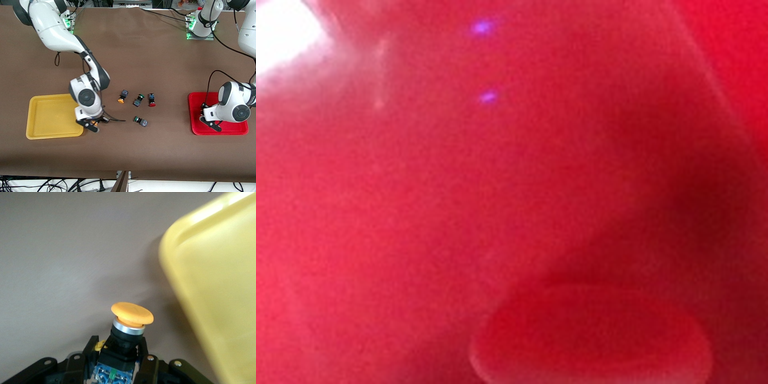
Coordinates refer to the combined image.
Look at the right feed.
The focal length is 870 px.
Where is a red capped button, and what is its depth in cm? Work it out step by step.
Position in the image: (585, 360)
Edge pixels: (472, 340), (710, 367)
Size in pixels = sqrt((710 - 472)**2 + (367 - 340)**2) = 240 px
Physical size ~ 3.7 cm
Distance from the camera = focal length * physical size / size in pixels = 870 * 3.7 / 240 = 13.4 cm
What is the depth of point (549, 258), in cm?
15.4
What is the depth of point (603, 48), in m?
0.143
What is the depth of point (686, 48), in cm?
14.4
